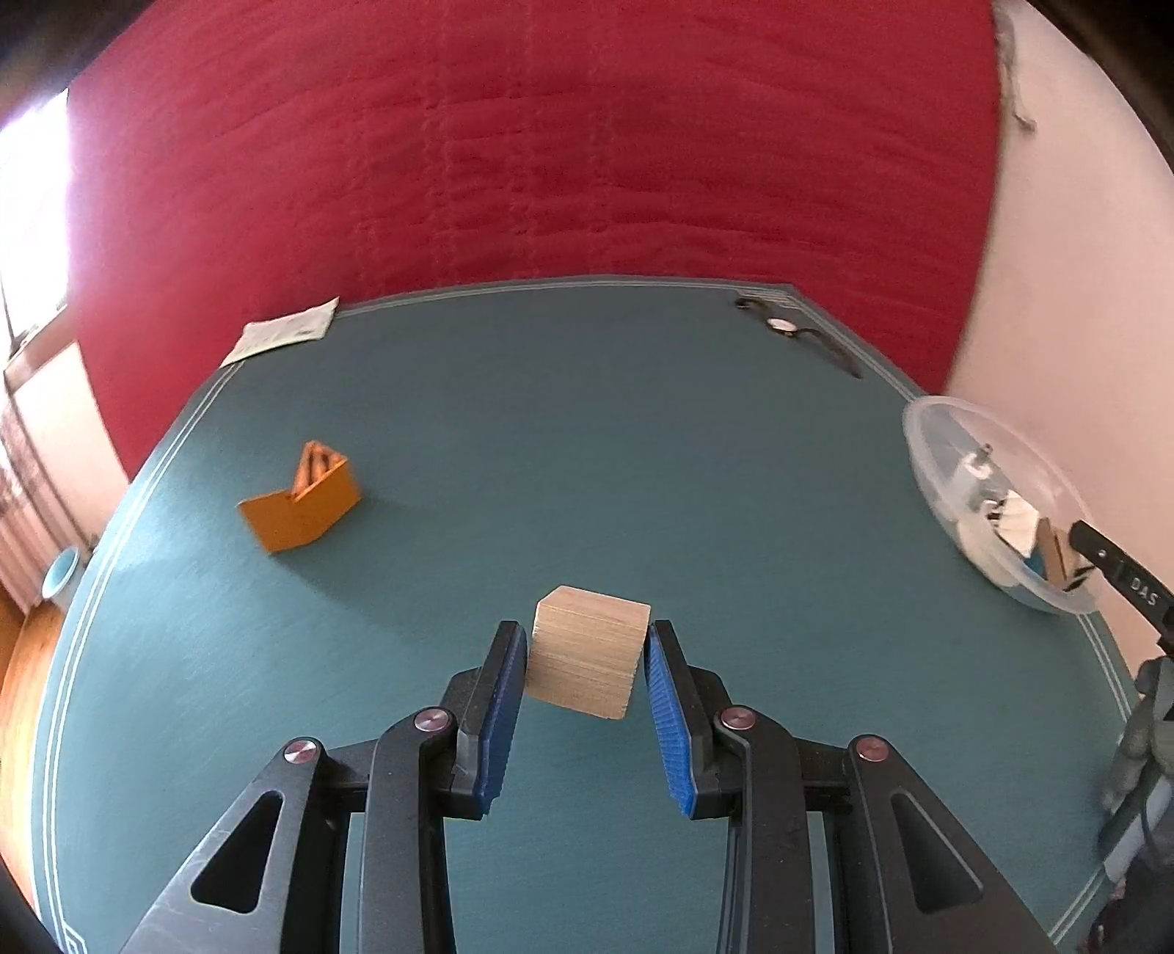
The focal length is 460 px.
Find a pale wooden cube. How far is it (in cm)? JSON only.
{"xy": [588, 656], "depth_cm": 11.5}
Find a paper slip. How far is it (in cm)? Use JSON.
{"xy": [282, 334], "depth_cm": 41.0}
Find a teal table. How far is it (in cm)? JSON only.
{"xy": [513, 440], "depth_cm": 27.9}
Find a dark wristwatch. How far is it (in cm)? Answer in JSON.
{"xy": [795, 334], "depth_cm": 41.9}
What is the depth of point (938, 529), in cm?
23.5
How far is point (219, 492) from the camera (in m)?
0.242
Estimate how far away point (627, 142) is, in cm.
41.1
